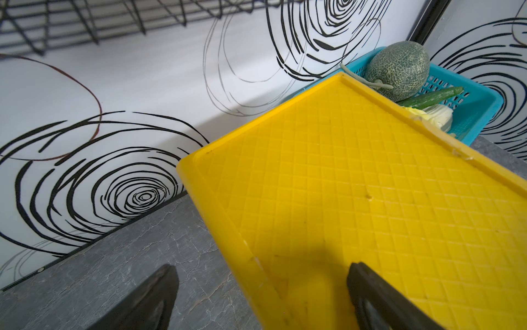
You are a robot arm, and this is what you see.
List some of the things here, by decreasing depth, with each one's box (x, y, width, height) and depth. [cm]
- green cucumber: [397, 87, 67, 22], 38.1 cm
- teal plastic basket: [291, 47, 213, 98], 38.0 cm
- green melon: [364, 41, 66, 61], 37.3 cm
- yellow plastic tray: [177, 74, 350, 255], 13.0 cm

